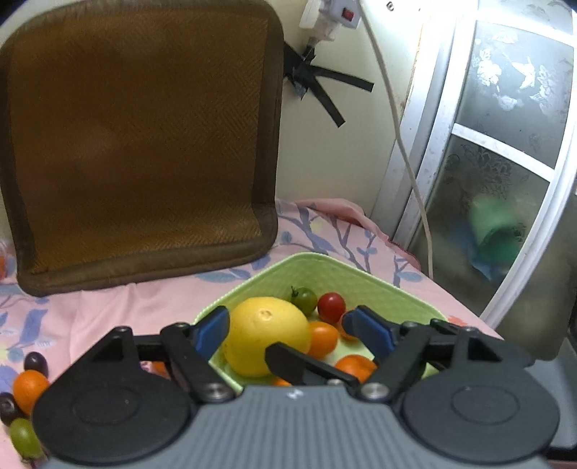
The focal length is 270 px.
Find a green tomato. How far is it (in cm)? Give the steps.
Position in the image: (303, 297)
Edge pixels: (291, 287), (315, 308)
Span in pixels = sqrt((315 - 291)^2 + (308 - 287)^2) = 32 px
Real span: about 3.0 cm
Depth = focal length * real span / span in pixels = 270 * 3.0 / 32 = 25.3 cm
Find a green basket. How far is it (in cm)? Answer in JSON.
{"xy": [319, 272], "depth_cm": 27.2}
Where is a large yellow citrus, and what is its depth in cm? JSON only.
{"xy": [261, 321], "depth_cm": 16.3}
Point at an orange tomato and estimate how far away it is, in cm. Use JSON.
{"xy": [325, 334], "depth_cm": 20.6}
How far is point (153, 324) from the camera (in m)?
0.21
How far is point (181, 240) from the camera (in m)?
0.31
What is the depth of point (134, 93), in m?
0.21
